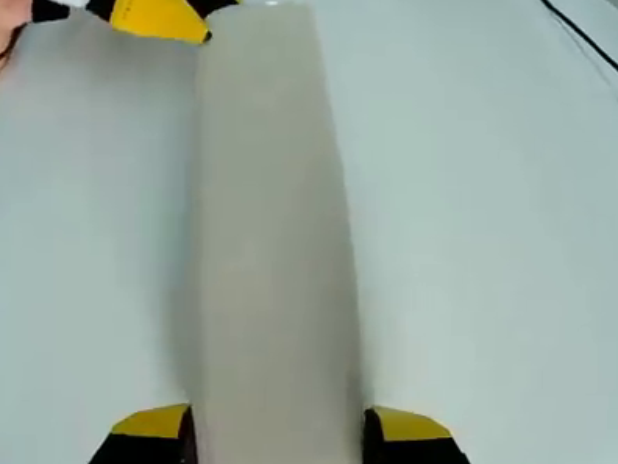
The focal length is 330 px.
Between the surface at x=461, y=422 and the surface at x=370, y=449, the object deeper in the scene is the surface at x=461, y=422.
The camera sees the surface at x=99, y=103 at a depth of 6.0 inches.
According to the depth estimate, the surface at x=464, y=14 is 7.7 inches from the camera.
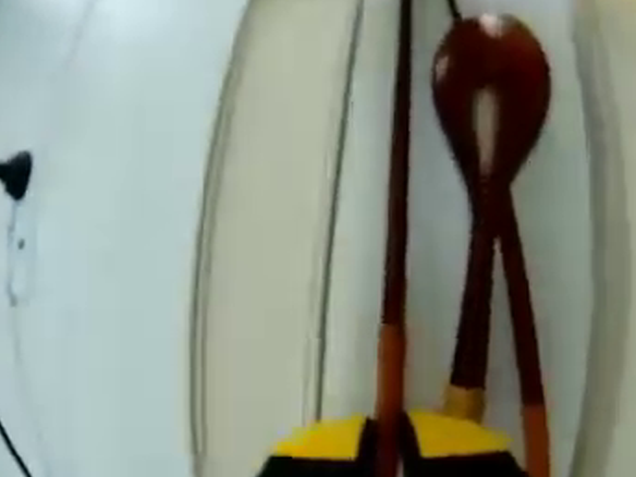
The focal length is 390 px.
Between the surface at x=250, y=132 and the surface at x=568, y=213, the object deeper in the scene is the surface at x=250, y=132.
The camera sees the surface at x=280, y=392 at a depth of 5.2 inches.
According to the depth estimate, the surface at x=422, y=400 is 4.5 inches from the camera.
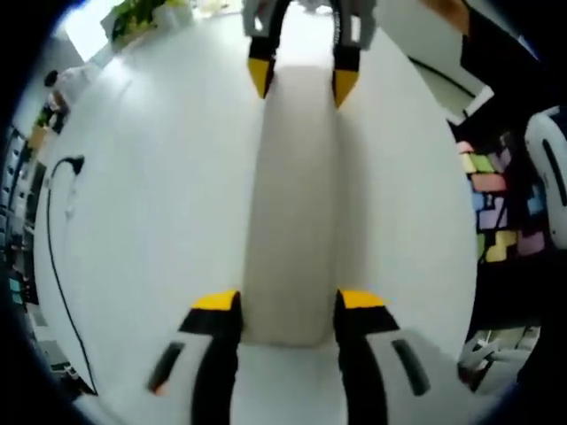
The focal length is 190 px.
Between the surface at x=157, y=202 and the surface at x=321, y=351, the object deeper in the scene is the surface at x=157, y=202.
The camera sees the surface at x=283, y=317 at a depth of 3.5 inches.
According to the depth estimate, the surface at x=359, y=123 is 6.2 inches from the camera.
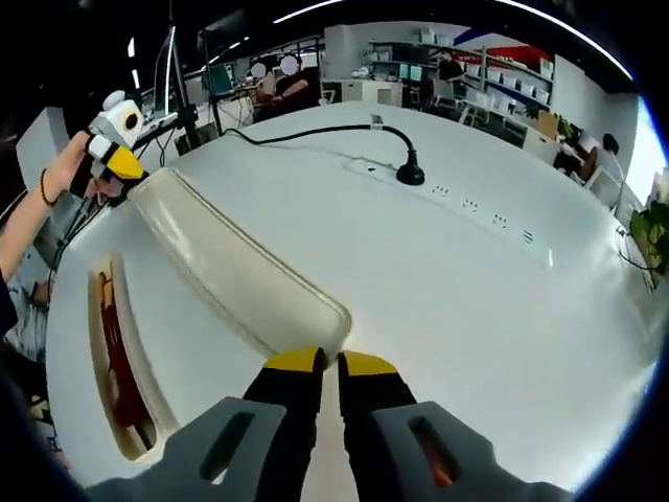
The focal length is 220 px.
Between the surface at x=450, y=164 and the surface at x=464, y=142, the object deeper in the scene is the surface at x=464, y=142.
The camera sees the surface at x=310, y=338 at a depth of 5.0 inches.
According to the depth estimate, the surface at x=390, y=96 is 108.2 inches from the camera.
